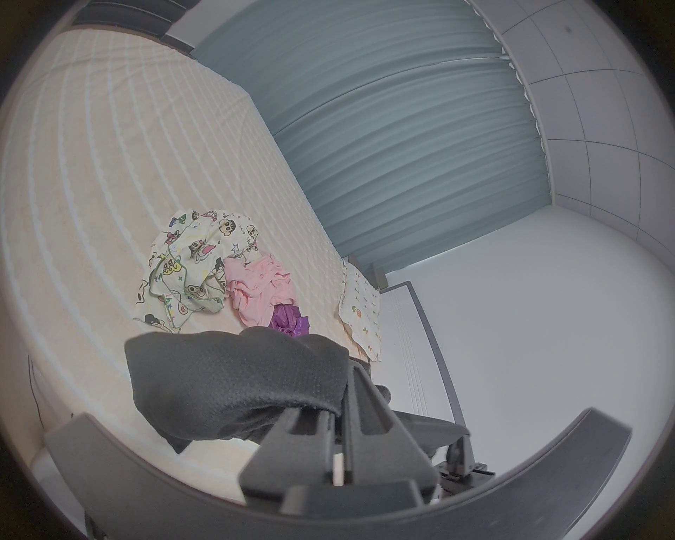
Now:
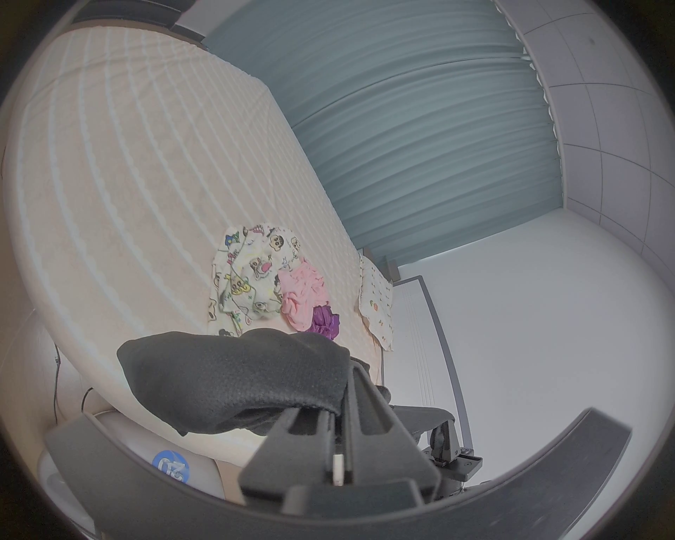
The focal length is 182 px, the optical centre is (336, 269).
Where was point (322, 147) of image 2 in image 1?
[304, 153]
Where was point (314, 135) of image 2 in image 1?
[296, 142]
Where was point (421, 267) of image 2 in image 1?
[409, 273]
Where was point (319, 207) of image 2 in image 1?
[295, 209]
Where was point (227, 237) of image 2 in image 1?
[173, 220]
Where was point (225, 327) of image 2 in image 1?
[154, 313]
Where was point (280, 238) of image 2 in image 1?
[231, 223]
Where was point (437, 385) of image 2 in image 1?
[430, 395]
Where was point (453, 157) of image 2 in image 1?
[436, 158]
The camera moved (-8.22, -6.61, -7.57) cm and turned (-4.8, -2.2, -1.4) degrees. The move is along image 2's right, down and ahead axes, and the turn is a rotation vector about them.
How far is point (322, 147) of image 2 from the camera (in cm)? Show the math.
In image 1: (304, 153)
Lens distortion: too large to triangulate
Depth by eye ≈ 142.6 cm
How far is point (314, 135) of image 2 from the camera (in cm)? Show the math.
In image 1: (296, 142)
Lens distortion: too large to triangulate
Depth by eye ≈ 137.4 cm
